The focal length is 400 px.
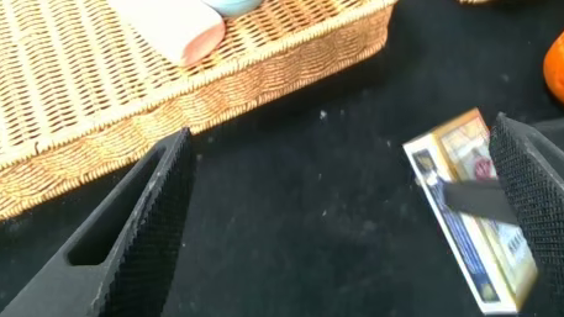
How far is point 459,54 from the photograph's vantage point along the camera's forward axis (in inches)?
13.07

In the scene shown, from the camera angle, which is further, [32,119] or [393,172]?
[32,119]

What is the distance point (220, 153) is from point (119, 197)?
0.221 m

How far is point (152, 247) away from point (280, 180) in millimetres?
212

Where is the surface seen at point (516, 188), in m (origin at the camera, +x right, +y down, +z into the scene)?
(0.061, 0.008, 0.099)

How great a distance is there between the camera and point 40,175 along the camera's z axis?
27.8cm

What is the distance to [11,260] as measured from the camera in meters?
0.294

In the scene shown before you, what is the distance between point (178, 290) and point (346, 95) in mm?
193

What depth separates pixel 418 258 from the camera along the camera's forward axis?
10.91 inches

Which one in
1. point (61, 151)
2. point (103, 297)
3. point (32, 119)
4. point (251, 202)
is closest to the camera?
point (103, 297)

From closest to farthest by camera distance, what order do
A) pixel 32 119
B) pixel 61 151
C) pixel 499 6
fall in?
pixel 61 151, pixel 32 119, pixel 499 6

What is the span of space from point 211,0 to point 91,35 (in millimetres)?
111

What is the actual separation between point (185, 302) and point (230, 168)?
0.099 meters

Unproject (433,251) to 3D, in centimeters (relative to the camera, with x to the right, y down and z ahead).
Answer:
(10.9, 6.6, 27.8)

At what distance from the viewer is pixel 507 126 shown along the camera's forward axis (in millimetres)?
102

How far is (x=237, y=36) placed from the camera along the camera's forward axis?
0.341 meters

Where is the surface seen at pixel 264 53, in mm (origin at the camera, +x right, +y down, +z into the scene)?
(-11, -69, 261)

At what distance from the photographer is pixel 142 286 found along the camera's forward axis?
0.087 meters

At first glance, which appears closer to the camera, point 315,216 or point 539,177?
point 539,177

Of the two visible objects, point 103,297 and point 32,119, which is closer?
point 103,297

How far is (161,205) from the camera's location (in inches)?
3.84

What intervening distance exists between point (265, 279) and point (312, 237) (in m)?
0.043

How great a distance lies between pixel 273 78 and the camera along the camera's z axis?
30.0cm
